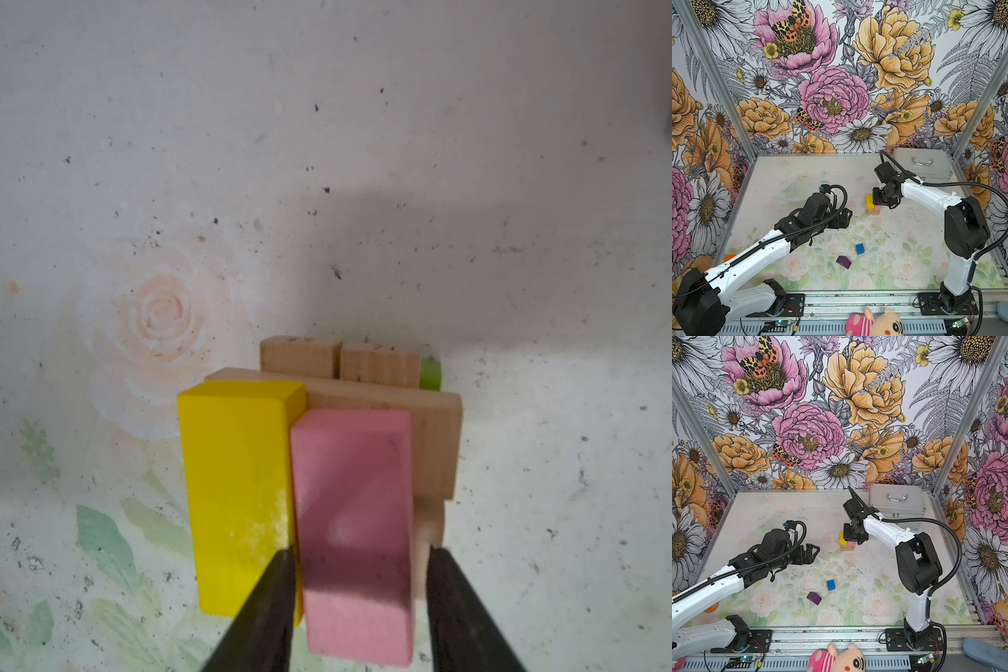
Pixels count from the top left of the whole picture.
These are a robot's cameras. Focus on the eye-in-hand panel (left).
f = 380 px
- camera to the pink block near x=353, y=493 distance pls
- 8.8 centimetres from the camera.
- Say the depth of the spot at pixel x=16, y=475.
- That's 22.3 centimetres.
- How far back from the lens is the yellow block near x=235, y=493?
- About 9.7 centimetres.
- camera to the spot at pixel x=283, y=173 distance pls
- The depth is 16.0 centimetres.
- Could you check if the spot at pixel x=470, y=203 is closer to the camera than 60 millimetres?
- no
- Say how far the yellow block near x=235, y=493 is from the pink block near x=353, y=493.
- I'd say 3.1 centimetres.
